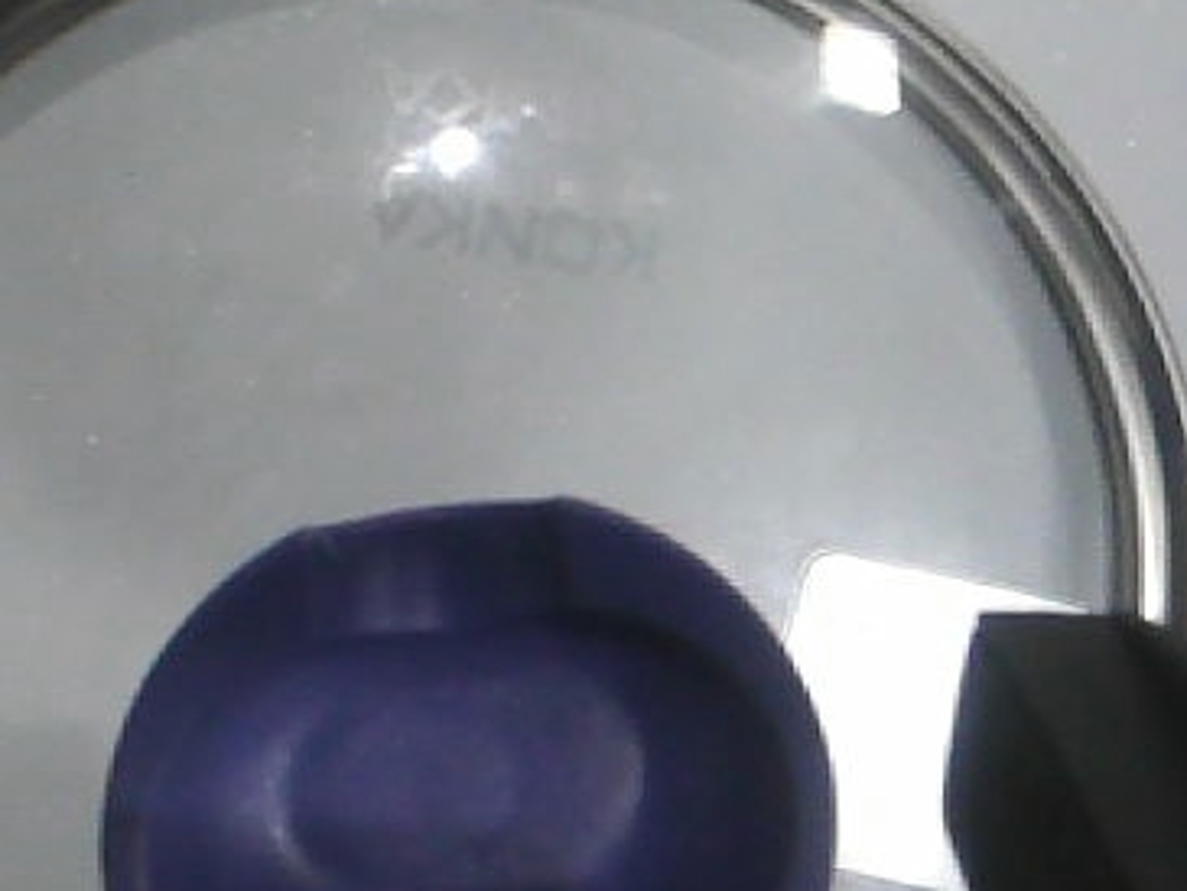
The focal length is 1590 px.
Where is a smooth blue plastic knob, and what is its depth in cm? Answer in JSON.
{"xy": [469, 850], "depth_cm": 13.5}
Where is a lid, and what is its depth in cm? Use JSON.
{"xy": [421, 278], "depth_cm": 18.3}
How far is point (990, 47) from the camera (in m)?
0.18
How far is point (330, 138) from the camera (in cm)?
18.0
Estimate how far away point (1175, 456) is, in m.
0.19
